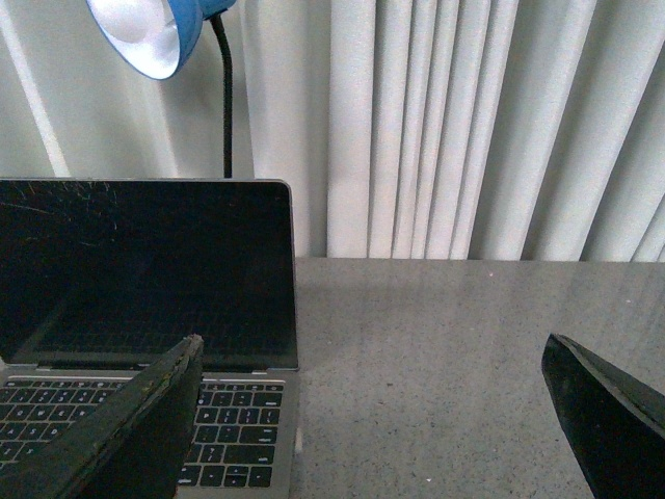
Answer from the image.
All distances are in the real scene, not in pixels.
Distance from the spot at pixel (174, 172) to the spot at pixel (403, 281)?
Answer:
The distance separating the spot at pixel (403, 281) and the spot at pixel (174, 172) is roughly 0.349 metres.
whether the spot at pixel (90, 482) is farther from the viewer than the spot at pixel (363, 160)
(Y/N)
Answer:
N
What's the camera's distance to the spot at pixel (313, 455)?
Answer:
The estimated depth of the spot at pixel (313, 455) from the camera is 0.352 metres.
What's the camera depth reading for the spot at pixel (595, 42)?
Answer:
The spot at pixel (595, 42) appears at a camera distance of 0.494 metres.
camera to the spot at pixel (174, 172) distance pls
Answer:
The estimated depth of the spot at pixel (174, 172) from the camera is 0.560 metres.
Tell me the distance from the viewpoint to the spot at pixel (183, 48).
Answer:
From the viewpoint of this photo, the spot at pixel (183, 48) is 0.348 metres away.
